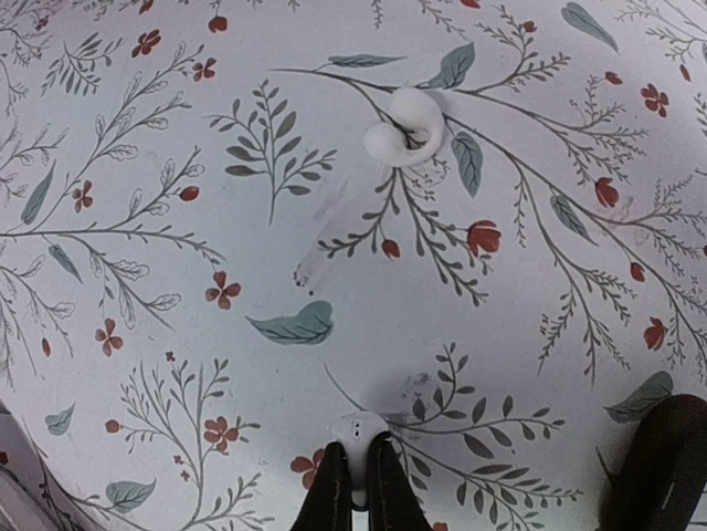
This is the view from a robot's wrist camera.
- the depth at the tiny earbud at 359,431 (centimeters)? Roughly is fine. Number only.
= 9
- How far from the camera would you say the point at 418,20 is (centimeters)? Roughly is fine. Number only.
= 13
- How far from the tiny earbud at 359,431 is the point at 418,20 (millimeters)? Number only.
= 149
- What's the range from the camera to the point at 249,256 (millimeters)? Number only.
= 123
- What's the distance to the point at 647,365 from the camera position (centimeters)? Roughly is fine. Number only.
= 11
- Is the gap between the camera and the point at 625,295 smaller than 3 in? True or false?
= false
